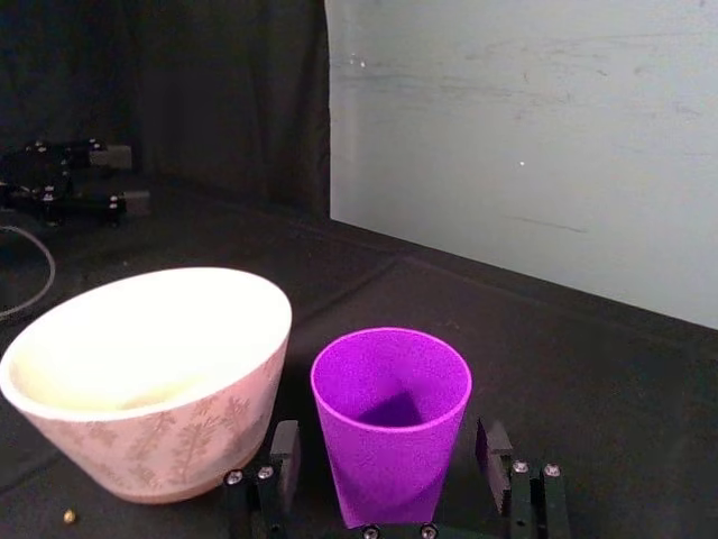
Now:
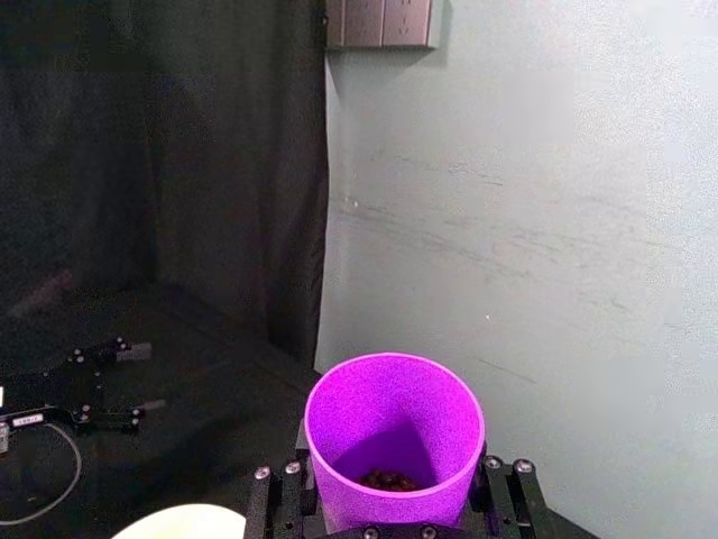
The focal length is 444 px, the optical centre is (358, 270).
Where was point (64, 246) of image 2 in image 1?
[33, 117]
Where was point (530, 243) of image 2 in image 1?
[570, 57]
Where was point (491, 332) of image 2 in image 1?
[527, 182]
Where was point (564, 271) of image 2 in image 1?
[615, 82]
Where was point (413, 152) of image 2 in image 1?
out of view
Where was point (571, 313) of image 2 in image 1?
[624, 135]
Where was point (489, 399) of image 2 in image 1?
[528, 263]
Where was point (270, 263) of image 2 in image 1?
[271, 146]
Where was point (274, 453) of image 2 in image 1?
[287, 278]
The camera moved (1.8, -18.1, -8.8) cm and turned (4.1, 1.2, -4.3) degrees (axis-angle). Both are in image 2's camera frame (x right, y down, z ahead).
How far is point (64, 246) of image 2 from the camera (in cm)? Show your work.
Same point in image 1: (33, 117)
Lens distortion: small
With the camera's turn undone = (33, 117) rotated by (-4.1, -1.2, 4.3) degrees = (38, 126)
Parallax in y = 126 − 246 = -120 px
Pixels from centre = 126 − 270 = -144 px
Depth = (focal length × move down − pixels from centre × move ahead) ÷ parallax = (444 × (-18.1) − (-144) × (-8.8)) ÷ (-120) = (-8036.4 − 1267.2) ÷ (-120) = -9303.6 ÷ (-120) = 77.5 cm
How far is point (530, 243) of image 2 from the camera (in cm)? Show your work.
Same point in image 1: (570, 57)
Lens distortion: small
With the camera's turn undone = (570, 57) rotated by (-4.1, -1.2, 4.3) degrees = (566, 112)
Parallax in y = 112 − 243 = -131 px
Pixels from centre = 112 − 270 = -158 px
Depth = (focal length × move down − pixels from centre × move ahead) ÷ parallax = (444 × (-18.1) − (-158) × (-8.8)) ÷ (-131) = (-8036.4 − 1390.4) ÷ (-131) = -9426.8 ÷ (-131) = 72.0 cm
